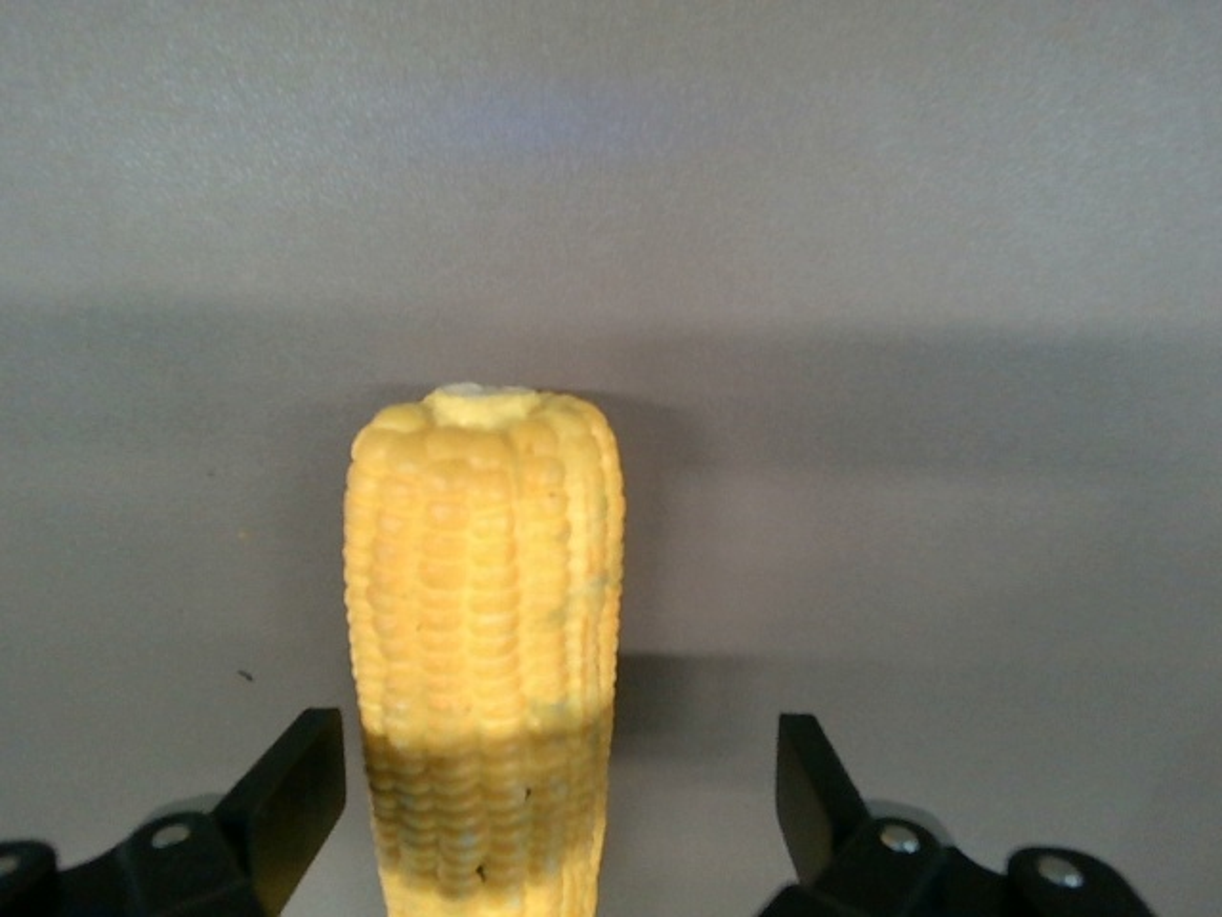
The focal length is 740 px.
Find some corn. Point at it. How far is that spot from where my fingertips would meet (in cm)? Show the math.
Where the fingertips would meet: pixel (567, 730), depth ≈ 16.4 cm
Corn: pixel (485, 491), depth ≈ 11.1 cm
Ahead = object depth - fingertip depth = 11.1 - 16.4 = -5.3 cm
Right of the fingertips ≈ -0.9 cm
Down from the fingertips ≈ -5.5 cm
Distance = sqrt(ahead^2 + right^2 + down^2) = sqrt((-5.3)^2 + (-0.9)^2 + (-5.5)^2) = 7.7 cm
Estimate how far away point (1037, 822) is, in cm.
18.1
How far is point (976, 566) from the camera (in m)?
0.163
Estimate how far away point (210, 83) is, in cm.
13.6
